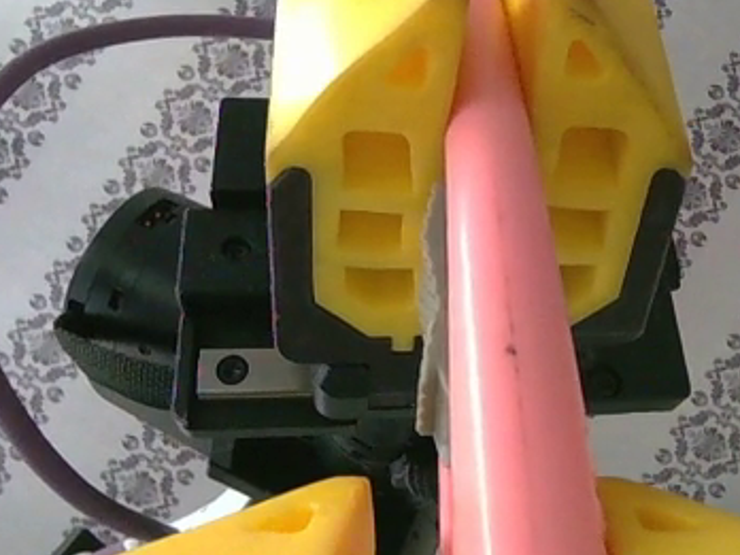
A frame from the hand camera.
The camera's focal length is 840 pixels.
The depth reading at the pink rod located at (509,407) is 7.7 cm.
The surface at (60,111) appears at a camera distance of 76.2 cm.
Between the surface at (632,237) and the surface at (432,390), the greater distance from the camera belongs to the surface at (632,237).
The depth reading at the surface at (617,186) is 11.9 cm.
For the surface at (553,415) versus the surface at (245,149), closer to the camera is the surface at (553,415).
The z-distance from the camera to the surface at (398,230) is 12.5 cm.
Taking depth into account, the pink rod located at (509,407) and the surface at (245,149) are 11.4 cm apart.
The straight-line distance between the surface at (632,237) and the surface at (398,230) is 3.6 cm.
